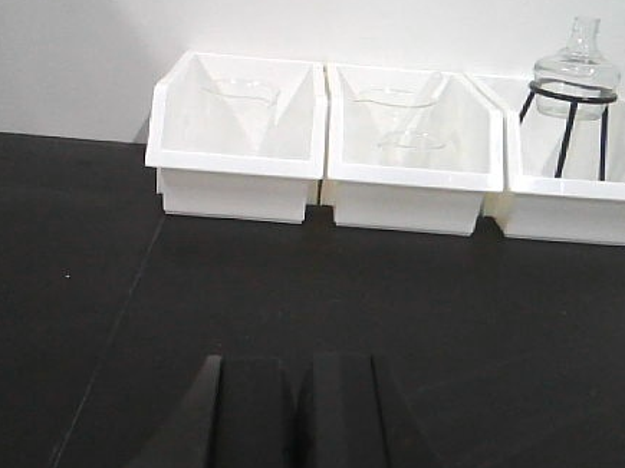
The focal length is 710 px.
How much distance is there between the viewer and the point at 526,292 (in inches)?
22.25

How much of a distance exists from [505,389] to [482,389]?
1.5 cm

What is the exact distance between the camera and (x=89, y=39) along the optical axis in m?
0.774

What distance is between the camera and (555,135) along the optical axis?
673 millimetres

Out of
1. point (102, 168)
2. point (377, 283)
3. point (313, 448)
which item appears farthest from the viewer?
point (102, 168)

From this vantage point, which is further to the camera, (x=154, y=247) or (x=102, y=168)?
(x=102, y=168)

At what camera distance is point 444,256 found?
61.2cm

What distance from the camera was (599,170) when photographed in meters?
0.724

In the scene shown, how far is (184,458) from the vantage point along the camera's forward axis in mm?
86

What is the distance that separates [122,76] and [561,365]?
1.835 ft

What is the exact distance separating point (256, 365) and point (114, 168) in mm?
656

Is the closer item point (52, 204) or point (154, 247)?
point (154, 247)

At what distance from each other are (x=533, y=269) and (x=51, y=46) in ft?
1.823

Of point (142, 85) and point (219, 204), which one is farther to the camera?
point (142, 85)

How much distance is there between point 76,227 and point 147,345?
0.623 ft

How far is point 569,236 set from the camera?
660 mm

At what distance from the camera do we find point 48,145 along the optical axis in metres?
0.782

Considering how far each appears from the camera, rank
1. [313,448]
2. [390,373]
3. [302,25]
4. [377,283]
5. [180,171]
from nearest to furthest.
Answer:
[313,448]
[390,373]
[377,283]
[180,171]
[302,25]

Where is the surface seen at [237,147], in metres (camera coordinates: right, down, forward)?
(-0.082, -0.095, 0.773)

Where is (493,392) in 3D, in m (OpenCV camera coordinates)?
(0.111, 0.097, 0.440)

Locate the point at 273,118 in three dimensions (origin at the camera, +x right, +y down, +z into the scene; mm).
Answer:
(-42, -127, 773)

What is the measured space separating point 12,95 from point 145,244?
0.338 meters

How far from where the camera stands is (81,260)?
545 millimetres
